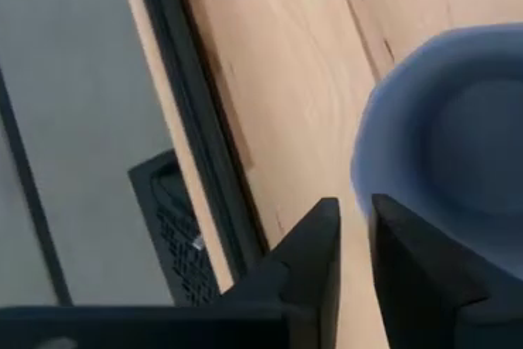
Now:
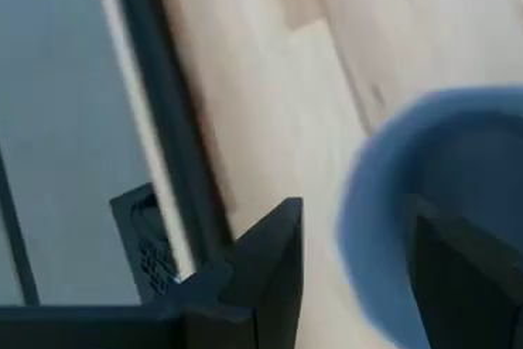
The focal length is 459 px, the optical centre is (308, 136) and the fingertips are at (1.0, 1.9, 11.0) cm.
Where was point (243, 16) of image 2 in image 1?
out of view
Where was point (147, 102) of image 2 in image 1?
[166, 70]
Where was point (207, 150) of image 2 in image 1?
[223, 110]
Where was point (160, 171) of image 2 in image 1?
[181, 143]
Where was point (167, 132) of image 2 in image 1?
[186, 99]
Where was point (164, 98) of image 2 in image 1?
[183, 65]
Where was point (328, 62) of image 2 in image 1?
[339, 18]
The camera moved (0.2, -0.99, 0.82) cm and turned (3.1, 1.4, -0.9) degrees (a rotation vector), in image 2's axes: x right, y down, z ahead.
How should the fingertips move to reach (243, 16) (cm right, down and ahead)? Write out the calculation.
Match in image 1: out of view, so can't triangulate
Depth ≈ 27.2 cm
Right of the camera = (x - centre x) · depth / focal length = (243 - 308) · 27.2 / 459 = -3.9 cm
Down from the camera = (y - centre y) · depth / focal length = (16 - 136) · 27.2 / 459 = -7.1 cm
Offset = (right, down, depth) - fingertips = (-3.9, -7.1, 27.2) - (1.0, 1.9, 11.0) = (-4.9, -9.0, 16.2) cm
If I closed now, would that point be between the fingertips? no
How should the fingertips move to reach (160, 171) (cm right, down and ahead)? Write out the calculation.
Match in image 1: (181, 143)
Lens distortion: small
With the camera's turn undone = (181, 143) rotated by (-3.1, -1.4, 0.9) degrees = (168, 166)
Disparity in x = 168 - 160 = 8 px, too small to triangulate
Depth ≈ 28.0 cm
Right of the camera = (x - centre x) · depth / focal length = (160 - 308) · 28.0 / 459 = -9.0 cm
Down from the camera = (y - centre y) · depth / focal length = (171 - 136) · 28.0 / 459 = 2.1 cm
Offset = (right, down, depth) - fingertips = (-9.0, 2.1, 28.0) - (1.0, 1.9, 11.0) = (-10.0, 0.2, 17.0) cm
If I closed now, would that point be between the fingertips? no
